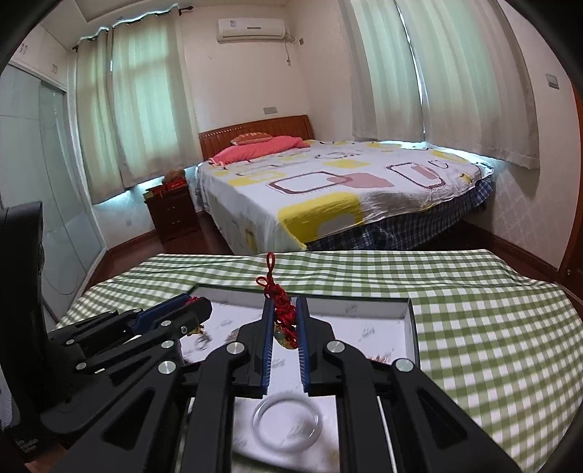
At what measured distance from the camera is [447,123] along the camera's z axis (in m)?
0.991

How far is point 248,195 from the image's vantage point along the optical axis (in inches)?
25.43

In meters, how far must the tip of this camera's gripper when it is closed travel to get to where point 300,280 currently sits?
0.243

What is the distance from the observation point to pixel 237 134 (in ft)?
7.303

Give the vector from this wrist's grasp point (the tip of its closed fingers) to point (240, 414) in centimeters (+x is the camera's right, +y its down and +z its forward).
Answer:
(-4.7, 13.8, 5.7)

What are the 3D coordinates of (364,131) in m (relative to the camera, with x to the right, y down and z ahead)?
(0.740, -1.085, 1.734)

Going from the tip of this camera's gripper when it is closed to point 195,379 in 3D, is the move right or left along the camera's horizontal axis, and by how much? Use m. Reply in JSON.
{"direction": "left", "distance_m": 0.033}

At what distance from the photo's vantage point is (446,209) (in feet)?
2.402

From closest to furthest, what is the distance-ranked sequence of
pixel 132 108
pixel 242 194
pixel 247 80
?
pixel 242 194 < pixel 132 108 < pixel 247 80

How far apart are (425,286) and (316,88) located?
8.953 feet

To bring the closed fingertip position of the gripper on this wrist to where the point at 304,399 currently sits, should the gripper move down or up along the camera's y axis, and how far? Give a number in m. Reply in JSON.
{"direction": "down", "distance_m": 0.119}

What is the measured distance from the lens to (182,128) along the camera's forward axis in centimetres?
189.9

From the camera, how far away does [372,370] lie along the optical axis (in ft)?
0.206

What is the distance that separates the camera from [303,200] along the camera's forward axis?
1.760 feet

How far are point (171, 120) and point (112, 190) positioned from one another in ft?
3.133

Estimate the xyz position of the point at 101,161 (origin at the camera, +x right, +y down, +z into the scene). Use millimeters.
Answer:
(-1882, -922, 1594)

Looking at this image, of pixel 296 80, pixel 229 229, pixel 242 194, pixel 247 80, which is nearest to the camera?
pixel 242 194

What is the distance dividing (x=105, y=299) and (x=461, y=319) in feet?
2.349

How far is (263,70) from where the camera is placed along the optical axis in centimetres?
206.3

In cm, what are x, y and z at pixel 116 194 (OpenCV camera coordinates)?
(-173.2, -58.0, 178.9)

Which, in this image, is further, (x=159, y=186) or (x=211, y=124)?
(x=211, y=124)

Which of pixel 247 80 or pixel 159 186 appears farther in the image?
pixel 247 80

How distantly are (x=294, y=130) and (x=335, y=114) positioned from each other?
594 millimetres

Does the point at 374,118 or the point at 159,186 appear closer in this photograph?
the point at 374,118

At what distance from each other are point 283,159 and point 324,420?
140.7 cm

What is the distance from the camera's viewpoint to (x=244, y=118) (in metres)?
2.248

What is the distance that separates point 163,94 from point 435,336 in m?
2.699
